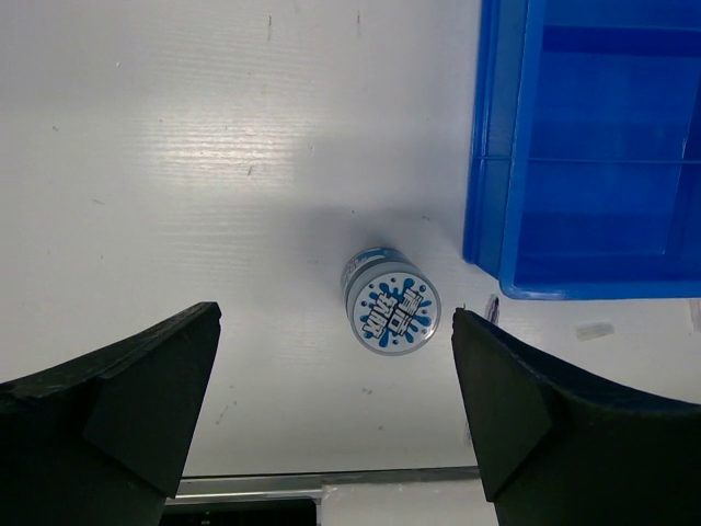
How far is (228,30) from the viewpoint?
0.304m

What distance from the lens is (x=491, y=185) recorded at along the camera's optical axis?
30.6 cm

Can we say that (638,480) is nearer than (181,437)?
Yes

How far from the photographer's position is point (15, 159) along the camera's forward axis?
0.310 metres

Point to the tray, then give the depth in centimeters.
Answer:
(592,153), 34.8 centimeters

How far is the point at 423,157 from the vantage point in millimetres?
339

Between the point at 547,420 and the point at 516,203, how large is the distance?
0.703 ft

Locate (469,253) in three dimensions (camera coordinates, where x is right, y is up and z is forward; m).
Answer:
(0.098, 0.011, 0.354)

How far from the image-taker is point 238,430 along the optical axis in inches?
14.96

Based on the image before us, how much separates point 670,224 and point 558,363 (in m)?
0.364

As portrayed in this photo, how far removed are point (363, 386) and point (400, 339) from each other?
10.2 centimetres

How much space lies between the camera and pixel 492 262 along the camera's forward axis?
0.305 meters

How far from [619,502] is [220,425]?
368 mm

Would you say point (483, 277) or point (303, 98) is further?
point (483, 277)

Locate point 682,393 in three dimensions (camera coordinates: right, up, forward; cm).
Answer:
(32.6, -12.4, 41.7)

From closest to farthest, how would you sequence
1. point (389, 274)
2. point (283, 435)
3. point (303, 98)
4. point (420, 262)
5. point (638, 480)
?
1. point (638, 480)
2. point (389, 274)
3. point (303, 98)
4. point (420, 262)
5. point (283, 435)

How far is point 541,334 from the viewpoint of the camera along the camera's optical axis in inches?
15.20

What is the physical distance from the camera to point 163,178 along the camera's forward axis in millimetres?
323
